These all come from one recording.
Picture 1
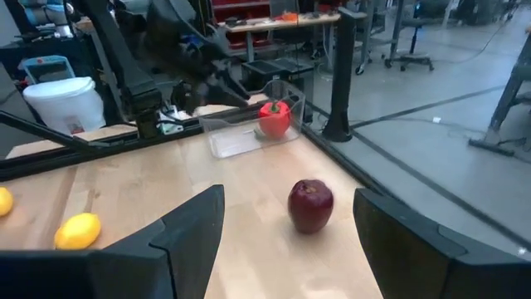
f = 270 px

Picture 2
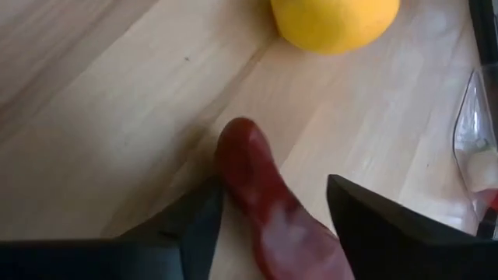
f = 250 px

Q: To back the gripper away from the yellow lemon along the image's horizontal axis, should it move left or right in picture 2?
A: left
